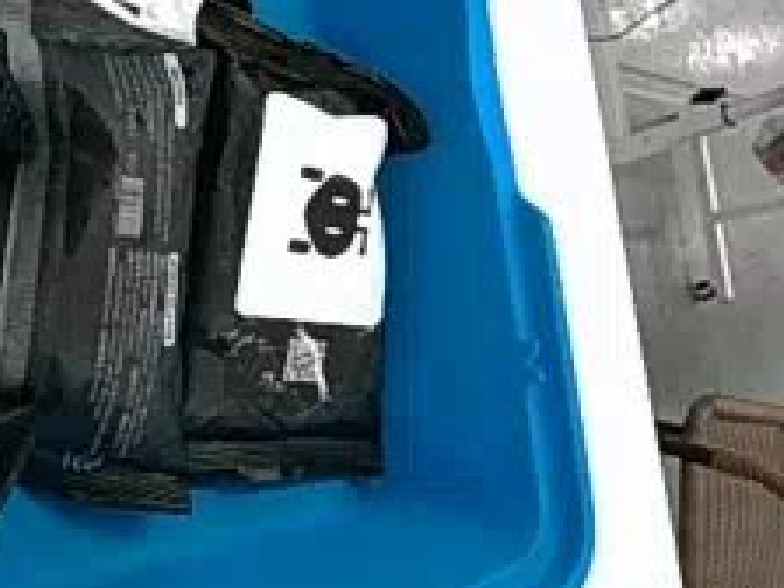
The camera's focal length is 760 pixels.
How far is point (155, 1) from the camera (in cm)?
22.9
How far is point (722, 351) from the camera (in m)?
2.040
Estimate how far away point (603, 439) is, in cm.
36.7
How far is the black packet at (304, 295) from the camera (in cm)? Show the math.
Actual span ≈ 13.8 cm
Edge pixels: (297, 476), (316, 45)
Span in the image = √((316 - 297)² + (476 - 45)²) = 431 px
Depth = focal length × actual span / span in the image = 760 × 13.8 / 431 = 24.3 cm
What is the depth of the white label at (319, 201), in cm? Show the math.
Actual span ≈ 6.4 cm
Edge pixels: (308, 319), (328, 117)
Span in the image = √((328 - 308)² + (319 - 117)²) = 203 px
Depth = focal length × actual span / span in the image = 760 × 6.4 / 203 = 24.0 cm
